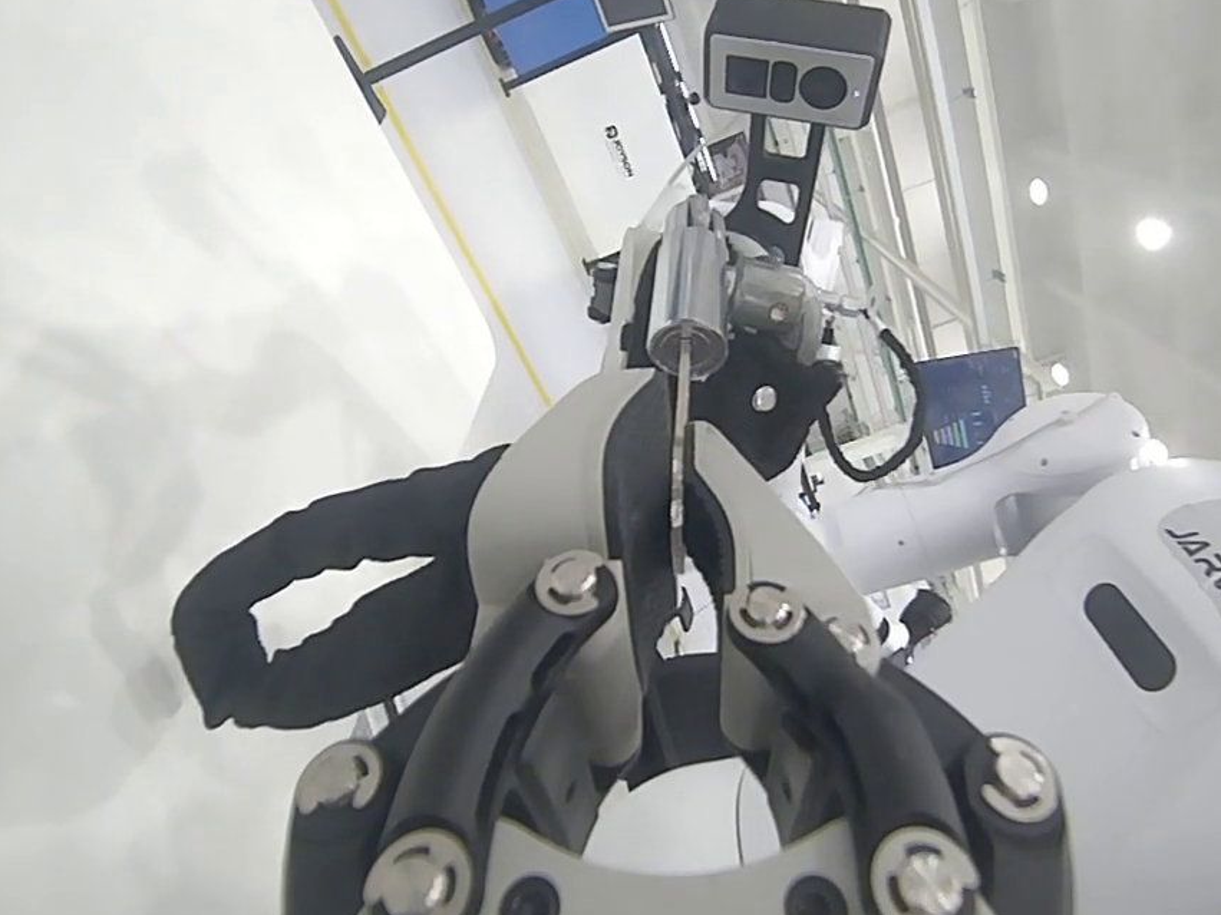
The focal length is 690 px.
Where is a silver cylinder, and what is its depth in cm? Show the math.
Position in the image: (689, 323)
Edge pixels: (655, 285), (727, 290)
Size in pixels = sqrt((727 - 655)^2 + (290 - 285)^2) = 72 px
True size ≈ 1.8 cm
Depth = focal length * true size / size in pixels = 690 * 1.8 / 72 = 17.2 cm
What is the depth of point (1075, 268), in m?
5.165
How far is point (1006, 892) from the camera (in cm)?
6.2
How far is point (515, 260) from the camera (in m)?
3.488
